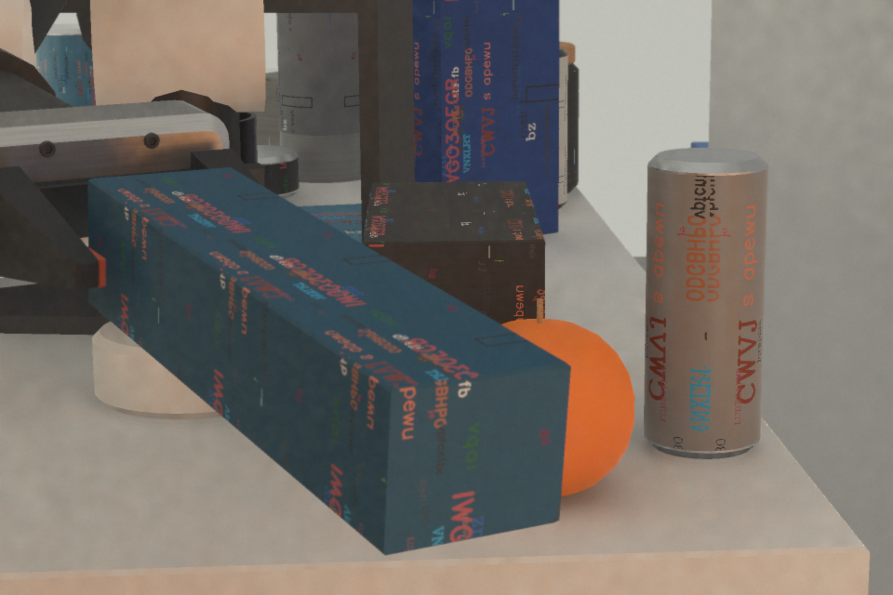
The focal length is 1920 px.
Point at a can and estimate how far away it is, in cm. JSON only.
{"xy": [704, 301], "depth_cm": 83.9}
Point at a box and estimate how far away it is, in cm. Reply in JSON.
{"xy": [334, 358], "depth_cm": 41.9}
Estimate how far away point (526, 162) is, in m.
1.354
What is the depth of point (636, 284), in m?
1.211
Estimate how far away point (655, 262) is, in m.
0.850
